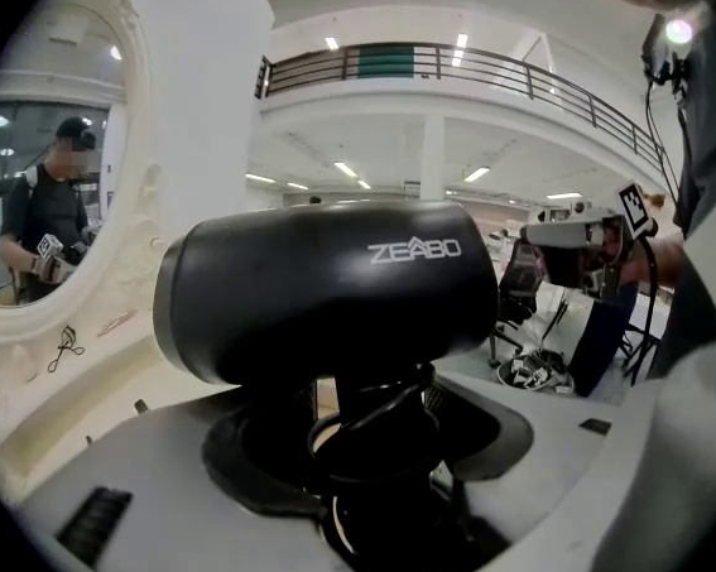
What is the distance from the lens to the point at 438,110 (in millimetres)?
1641

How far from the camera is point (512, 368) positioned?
46.29 inches

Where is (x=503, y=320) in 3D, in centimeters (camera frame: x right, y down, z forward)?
(115.3, 28.6, 127.4)

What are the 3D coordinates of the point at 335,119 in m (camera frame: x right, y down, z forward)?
(-0.341, -2.228, 2.039)

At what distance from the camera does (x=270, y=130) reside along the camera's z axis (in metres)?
2.26

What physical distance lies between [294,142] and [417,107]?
7.925 ft

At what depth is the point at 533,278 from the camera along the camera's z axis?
1220 mm

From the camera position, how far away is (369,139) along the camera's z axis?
2.94 m

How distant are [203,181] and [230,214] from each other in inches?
6.11

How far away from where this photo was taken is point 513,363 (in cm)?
118.1

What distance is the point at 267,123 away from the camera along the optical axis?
2.14 meters

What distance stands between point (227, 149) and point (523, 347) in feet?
7.65

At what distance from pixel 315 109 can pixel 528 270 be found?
310.1cm

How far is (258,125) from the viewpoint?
85.01 inches

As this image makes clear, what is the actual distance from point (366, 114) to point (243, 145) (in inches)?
84.50

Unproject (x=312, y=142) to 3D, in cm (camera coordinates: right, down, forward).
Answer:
(-96.4, -290.0, 324.5)

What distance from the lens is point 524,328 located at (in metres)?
1.67
